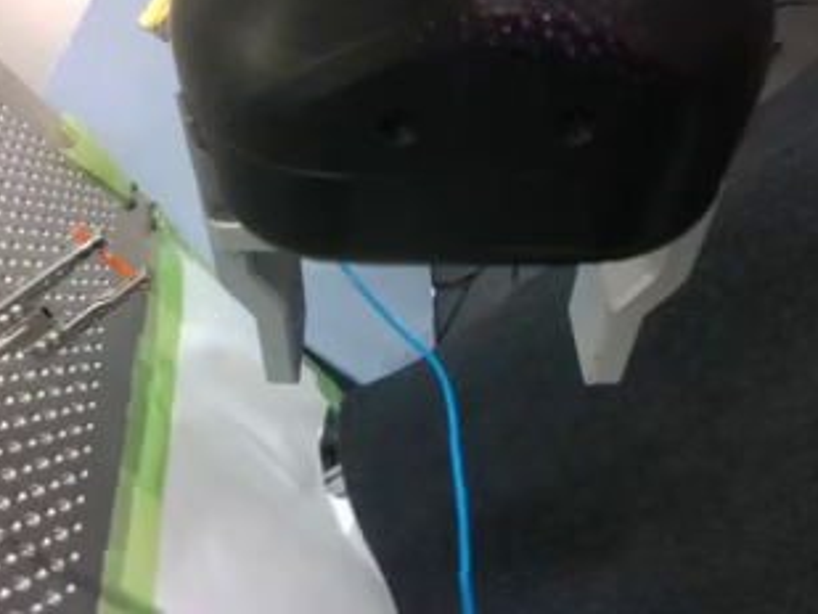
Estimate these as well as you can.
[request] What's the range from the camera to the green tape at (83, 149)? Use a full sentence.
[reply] The z-distance from the camera to the green tape at (83, 149) is 73.0 centimeters.
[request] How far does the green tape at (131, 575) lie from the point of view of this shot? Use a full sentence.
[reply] From the look of it, the green tape at (131, 575) is 48.1 centimeters from the camera.
